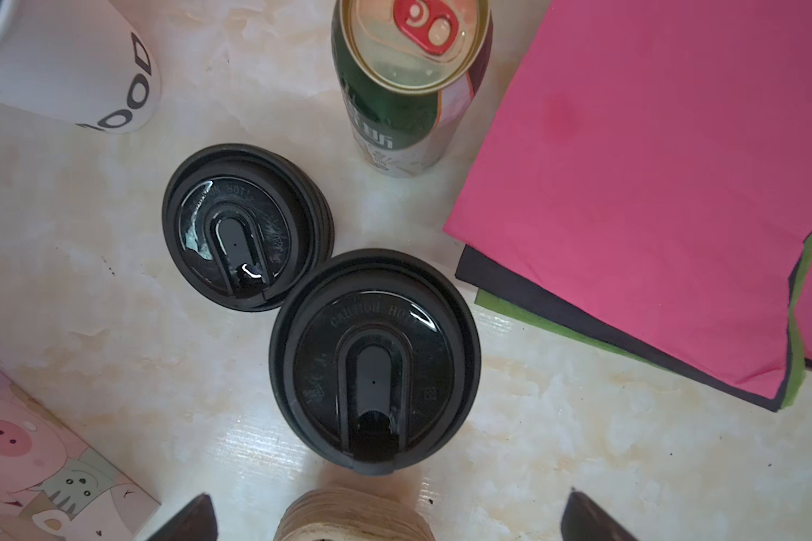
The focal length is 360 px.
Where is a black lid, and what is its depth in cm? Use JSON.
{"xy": [248, 218], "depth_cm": 19.1}
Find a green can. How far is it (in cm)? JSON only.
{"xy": [409, 47], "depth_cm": 13.3}
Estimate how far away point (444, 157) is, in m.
0.248
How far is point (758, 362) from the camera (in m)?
0.200
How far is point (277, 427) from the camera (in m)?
0.272
